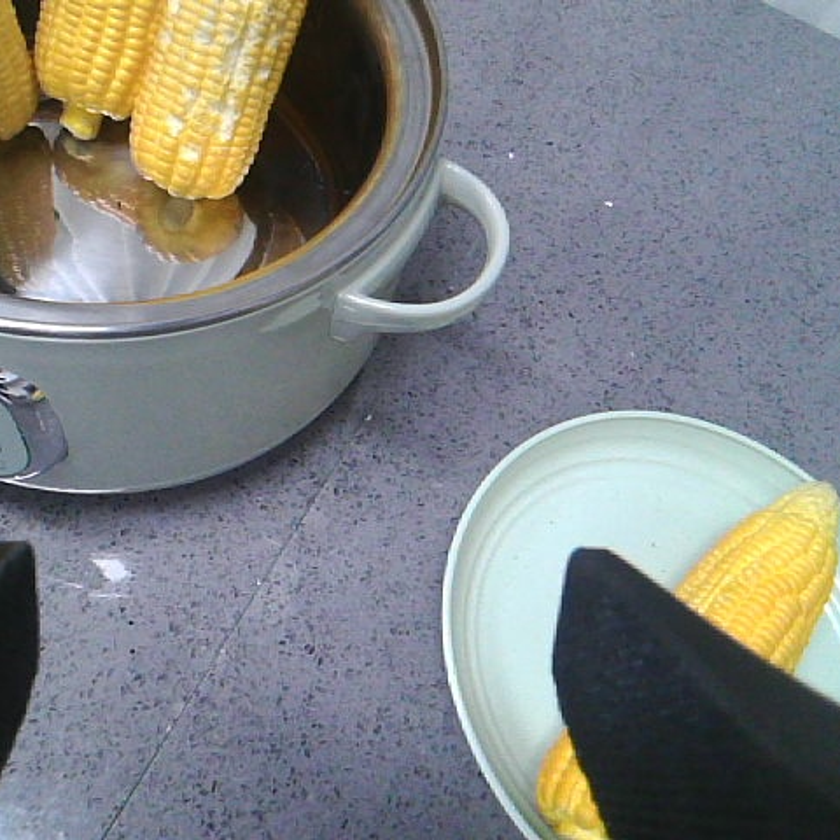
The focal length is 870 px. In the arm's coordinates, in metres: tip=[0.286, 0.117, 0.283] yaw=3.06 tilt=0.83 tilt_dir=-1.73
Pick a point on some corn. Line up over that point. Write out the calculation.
Corn: at (763, 585)
Going straight down, the gripper lands at: (238, 739)
Offset right in the image ≈ 0.189 m
Offset up in the image ≈ 0.056 m
Image right, in the arm's axes = (cos(yaw), sin(yaw)) = (cos(3.06), sin(3.06)) = (-0.997, 0.082)
Image up, in the arm's axes = (-sin(yaw), cos(yaw)) = (-0.082, -0.997)
Move = offset right × image right + offset up × image up = 0.189 × (-0.997, 0.082) + 0.056 × (-0.082, -0.997) = (-0.193, -0.040) m
Goal = tip + move = (0.286, 0.117) + (-0.193, -0.040) = (0.093, 0.077) m
Distance to move = √((-0.193)² + (-0.040)²) = 0.197 m
Lined up before moving (within 0.02 m)? 0.197 ≥ 0.02, so no
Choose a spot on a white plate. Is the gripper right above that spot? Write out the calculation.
White plate: at (646, 485)
Going straight down, the gripper lands at: (238, 739)
Offset right in the image ≈ 0.171 m
Offset up in the image ≈ 0.106 m
Image right, in the arm's axes = (cos(yaw), sin(yaw)) = (cos(3.06), sin(3.06)) = (-0.997, 0.082)
Image up, in the arm's axes = (-sin(yaw), cos(yaw)) = (-0.082, -0.997)
Move = offset right × image right + offset up × image up = 0.171 × (-0.997, 0.082) + 0.106 × (-0.082, -0.997) = (-0.179, -0.092) m
Goal = tip + move = (0.286, 0.117) + (-0.179, -0.092) = (0.107, 0.025) m
Distance to move = √((-0.179)² + (-0.092)²) = 0.201 m
Lined up (within 0.02 m)? 0.201 ≥ 0.02, so no
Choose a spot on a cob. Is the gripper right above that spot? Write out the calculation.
Cob: at (219, 60)
Going straight down, the gripper lands at: (238, 739)
Offset right in the image ≈ -0.023 m
Offset up in the image ≈ 0.216 m
Image right, in the arm's axes = (cos(yaw), sin(yaw)) = (cos(3.06), sin(3.06)) = (-0.997, 0.082)
Image up, in the arm's axes = (-sin(yaw), cos(yaw)) = (-0.082, -0.997)
Move = offset right × image right + offset up × image up = -0.023 × (-0.997, 0.082) + 0.216 × (-0.082, -0.997) = (0.005, -0.217) m
Goal = tip + move = (0.286, 0.117) + (0.005, -0.217) = (0.291, -0.100) m
Distance to move = √(0.005² + (-0.217)²) = 0.217 m
Lined up (within 0.02 m)? 0.217 ≥ 0.02, so no
